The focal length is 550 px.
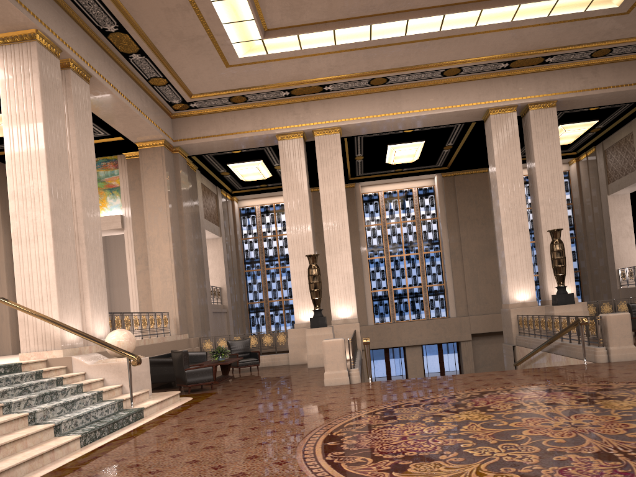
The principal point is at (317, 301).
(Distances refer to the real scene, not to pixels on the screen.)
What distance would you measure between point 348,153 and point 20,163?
36.8ft

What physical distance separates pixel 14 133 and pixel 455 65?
33.7 ft

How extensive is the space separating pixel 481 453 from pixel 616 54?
544 inches

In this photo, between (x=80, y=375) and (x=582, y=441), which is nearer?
(x=582, y=441)

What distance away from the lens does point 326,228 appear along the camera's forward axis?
15013 mm

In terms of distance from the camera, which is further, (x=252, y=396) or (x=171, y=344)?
(x=171, y=344)

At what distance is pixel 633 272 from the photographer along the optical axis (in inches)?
744

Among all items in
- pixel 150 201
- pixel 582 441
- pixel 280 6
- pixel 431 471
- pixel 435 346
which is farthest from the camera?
pixel 435 346

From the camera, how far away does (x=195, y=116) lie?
1520 centimetres

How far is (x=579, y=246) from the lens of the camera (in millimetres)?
21430

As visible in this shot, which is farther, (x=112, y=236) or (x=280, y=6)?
(x=112, y=236)

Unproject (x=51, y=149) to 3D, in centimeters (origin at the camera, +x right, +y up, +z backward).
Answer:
(-445, 253, -912)

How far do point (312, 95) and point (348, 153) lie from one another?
3.47m

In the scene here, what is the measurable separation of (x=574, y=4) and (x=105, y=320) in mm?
11668

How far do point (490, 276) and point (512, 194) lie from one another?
6994 millimetres

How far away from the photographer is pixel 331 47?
1248cm

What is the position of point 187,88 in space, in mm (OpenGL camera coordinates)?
(-3303, 5402, -13891)

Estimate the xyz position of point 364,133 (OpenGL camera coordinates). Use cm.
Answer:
(135, 483, -1578)

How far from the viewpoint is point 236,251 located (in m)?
22.0

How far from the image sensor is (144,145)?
14748 mm

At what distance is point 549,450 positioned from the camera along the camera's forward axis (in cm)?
439

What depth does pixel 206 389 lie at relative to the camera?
10.9m

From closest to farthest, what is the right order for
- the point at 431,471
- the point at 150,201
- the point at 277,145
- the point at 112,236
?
the point at 431,471
the point at 150,201
the point at 277,145
the point at 112,236
